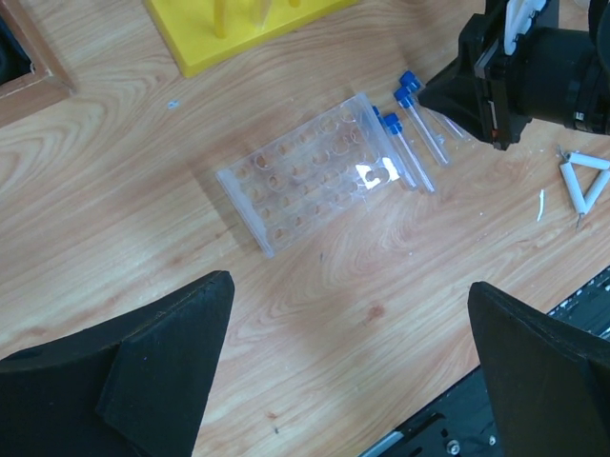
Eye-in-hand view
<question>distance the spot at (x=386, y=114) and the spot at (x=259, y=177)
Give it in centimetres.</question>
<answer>12.7 centimetres</answer>
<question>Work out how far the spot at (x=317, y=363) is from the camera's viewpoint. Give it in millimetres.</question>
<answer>Somewhere near 374 millimetres.</answer>
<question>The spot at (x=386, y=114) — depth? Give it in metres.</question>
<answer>It's 0.365 metres away.</answer>
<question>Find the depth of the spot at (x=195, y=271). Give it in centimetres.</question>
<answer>It's 34.6 centimetres away.</answer>
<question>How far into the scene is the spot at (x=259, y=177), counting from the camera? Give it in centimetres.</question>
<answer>Approximately 34.6 centimetres.</answer>
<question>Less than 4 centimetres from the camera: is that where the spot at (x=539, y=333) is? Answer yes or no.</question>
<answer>no</answer>
